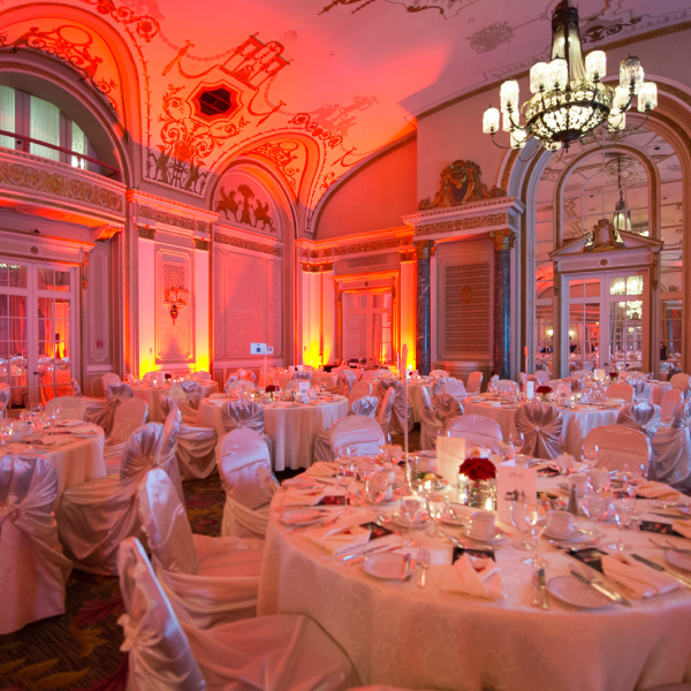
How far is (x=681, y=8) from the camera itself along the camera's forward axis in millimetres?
7312

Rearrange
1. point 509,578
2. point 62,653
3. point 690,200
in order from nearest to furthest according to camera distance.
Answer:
point 509,578
point 62,653
point 690,200

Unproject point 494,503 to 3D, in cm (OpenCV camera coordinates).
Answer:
(61, 64, 184)

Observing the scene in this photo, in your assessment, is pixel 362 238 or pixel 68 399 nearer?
pixel 68 399

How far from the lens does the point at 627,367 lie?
10.0m

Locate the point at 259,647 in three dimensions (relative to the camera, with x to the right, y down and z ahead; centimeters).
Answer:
(-27, 95, 142)

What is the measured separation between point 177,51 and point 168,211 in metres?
2.75

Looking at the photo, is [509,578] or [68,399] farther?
[68,399]

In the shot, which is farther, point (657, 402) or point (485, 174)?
point (485, 174)

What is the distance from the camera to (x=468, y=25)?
25.0 feet

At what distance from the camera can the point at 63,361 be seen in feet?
24.8

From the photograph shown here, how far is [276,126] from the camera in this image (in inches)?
387

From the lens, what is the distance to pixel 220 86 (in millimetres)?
8273

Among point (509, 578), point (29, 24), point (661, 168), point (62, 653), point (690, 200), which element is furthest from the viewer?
point (661, 168)

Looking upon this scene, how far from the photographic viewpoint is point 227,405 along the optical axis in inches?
172

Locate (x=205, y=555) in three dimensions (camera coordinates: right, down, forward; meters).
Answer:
(-0.65, 0.98, 2.11)

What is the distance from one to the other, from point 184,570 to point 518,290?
873 centimetres

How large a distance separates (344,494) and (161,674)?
3.22ft

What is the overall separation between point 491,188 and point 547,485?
8331mm

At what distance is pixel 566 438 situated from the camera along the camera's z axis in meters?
4.36

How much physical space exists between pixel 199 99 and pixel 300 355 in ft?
20.5

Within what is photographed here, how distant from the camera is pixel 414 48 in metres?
8.04

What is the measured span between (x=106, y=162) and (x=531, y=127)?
7.31m
